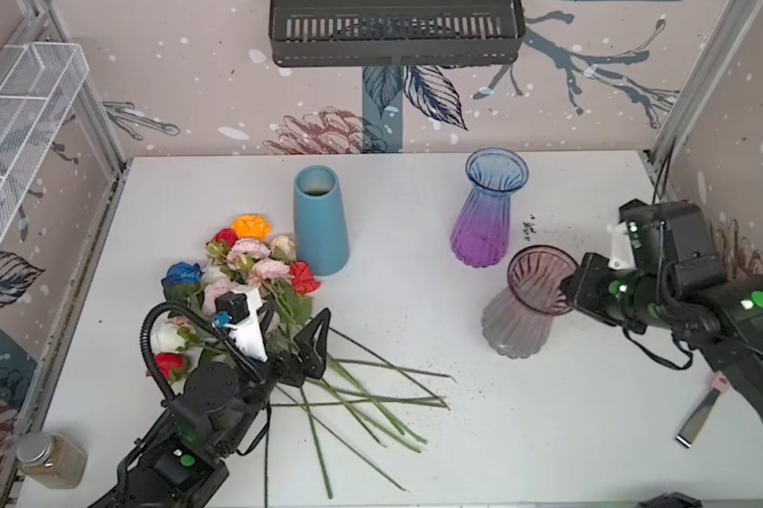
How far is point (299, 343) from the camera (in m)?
0.696
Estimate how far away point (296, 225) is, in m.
0.984
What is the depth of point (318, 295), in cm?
102.2
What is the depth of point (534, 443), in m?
0.852
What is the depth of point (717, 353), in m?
0.490
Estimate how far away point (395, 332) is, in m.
0.976
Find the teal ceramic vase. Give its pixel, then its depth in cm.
(323, 229), 93.3 cm
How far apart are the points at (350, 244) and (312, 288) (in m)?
0.133
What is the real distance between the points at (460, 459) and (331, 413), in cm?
20.4
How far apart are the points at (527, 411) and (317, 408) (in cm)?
33.0
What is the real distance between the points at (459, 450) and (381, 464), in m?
0.120
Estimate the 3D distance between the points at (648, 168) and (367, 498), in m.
0.927
